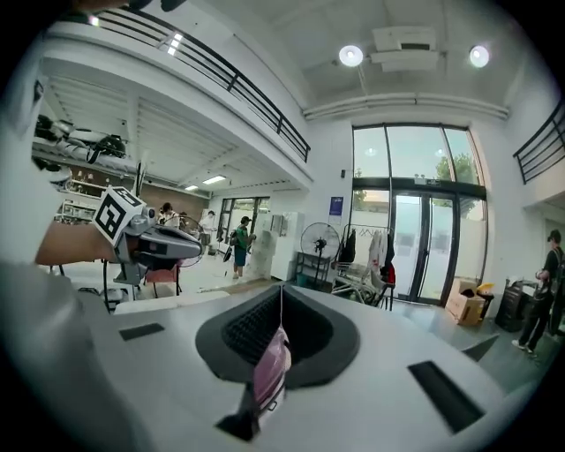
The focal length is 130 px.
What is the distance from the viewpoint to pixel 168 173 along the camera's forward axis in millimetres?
4116

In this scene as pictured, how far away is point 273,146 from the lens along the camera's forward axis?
2214 millimetres

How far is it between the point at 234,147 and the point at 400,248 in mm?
4078

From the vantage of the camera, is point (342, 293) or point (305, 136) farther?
point (305, 136)

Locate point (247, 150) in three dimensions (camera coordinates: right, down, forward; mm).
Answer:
(-593, -1195, 2025)

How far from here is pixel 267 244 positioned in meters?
3.497

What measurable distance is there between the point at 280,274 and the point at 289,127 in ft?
12.109

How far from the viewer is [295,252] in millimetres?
3188

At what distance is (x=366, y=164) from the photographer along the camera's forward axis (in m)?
2.923

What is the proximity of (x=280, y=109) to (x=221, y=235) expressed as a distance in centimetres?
503.3

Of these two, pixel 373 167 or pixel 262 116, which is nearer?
pixel 262 116

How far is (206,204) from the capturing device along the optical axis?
19.214ft

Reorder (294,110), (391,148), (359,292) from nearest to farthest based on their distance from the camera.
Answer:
(359,292) → (391,148) → (294,110)

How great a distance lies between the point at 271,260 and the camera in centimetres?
336.5

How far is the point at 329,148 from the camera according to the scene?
3.314m

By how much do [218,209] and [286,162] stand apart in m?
4.309

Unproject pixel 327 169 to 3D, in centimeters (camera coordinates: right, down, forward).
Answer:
(114.5, -137.7, 327.9)

